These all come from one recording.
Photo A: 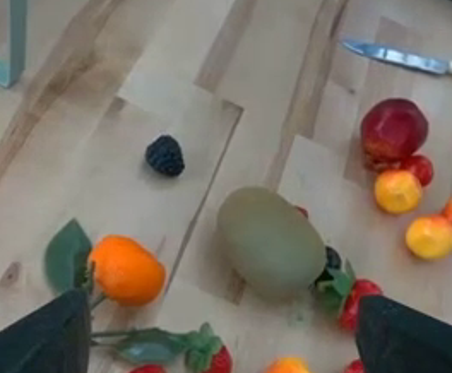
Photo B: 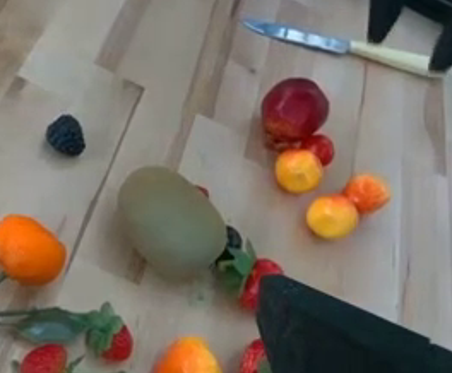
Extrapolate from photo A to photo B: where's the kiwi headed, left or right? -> left
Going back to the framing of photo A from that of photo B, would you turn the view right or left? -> left
